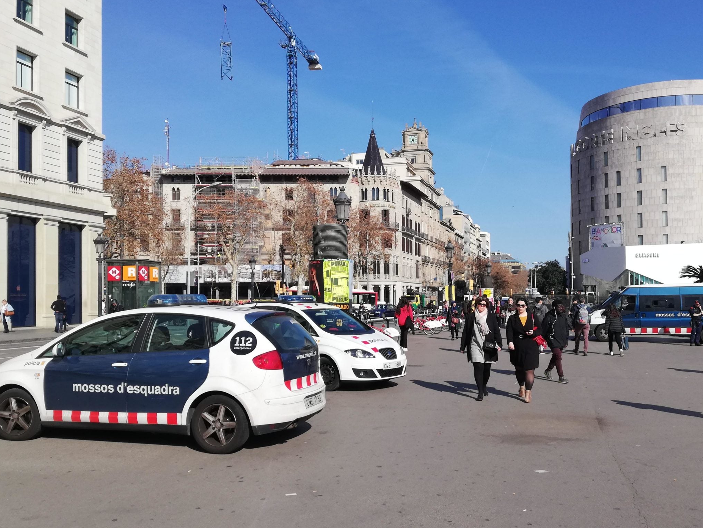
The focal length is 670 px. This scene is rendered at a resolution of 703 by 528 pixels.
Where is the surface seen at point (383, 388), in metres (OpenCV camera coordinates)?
(0.62, 2.43, 13.03)

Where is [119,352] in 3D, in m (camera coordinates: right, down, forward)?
(-2.64, 1.01, 7.76)

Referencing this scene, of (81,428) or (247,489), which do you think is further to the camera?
(81,428)

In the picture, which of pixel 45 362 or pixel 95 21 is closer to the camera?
pixel 45 362

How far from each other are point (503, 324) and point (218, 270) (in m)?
42.5

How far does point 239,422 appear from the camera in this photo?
7.34 metres

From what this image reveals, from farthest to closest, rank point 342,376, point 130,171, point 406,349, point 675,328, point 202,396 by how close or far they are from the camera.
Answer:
point 130,171 > point 675,328 > point 406,349 > point 342,376 > point 202,396

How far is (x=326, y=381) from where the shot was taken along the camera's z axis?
12.4 m

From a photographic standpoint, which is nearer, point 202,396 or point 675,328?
point 202,396

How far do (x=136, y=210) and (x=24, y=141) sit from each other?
19.8 meters

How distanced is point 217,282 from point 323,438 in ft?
210

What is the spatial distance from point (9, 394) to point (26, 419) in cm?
36

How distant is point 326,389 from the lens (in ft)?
40.8

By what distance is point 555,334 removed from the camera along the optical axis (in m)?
13.7

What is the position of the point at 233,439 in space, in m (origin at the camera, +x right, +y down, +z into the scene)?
(-1.29, 1.92, 7.37)

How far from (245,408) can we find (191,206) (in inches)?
2713

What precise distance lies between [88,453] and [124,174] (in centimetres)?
4870

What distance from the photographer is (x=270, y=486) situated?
6.23 metres

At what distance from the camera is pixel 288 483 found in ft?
20.8

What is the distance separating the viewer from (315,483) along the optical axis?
250 inches

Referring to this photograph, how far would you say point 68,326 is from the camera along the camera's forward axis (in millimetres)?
35260

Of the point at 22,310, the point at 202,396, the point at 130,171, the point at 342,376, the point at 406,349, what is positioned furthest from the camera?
the point at 130,171

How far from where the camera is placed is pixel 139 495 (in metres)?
5.96
